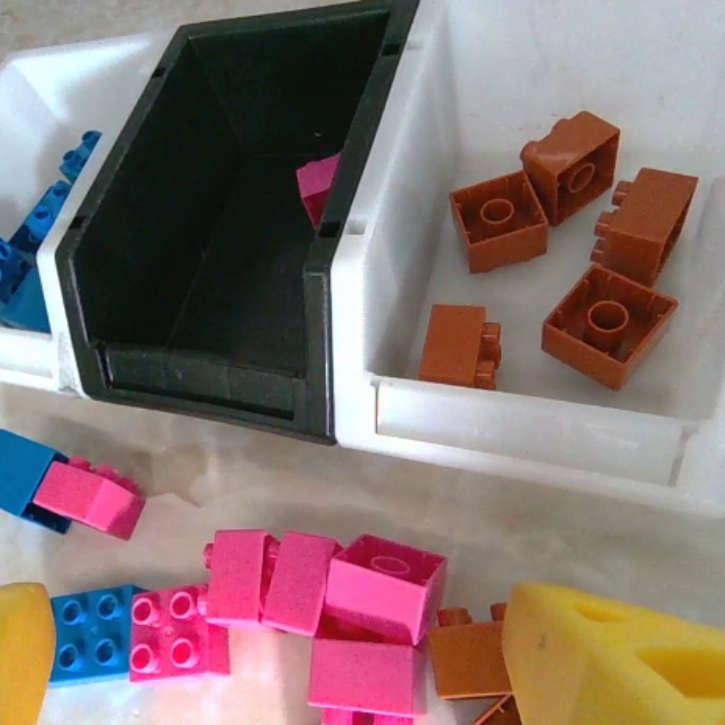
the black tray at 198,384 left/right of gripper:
Left.
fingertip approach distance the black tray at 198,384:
15 centimetres.
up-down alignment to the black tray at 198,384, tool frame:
4 centimetres down.
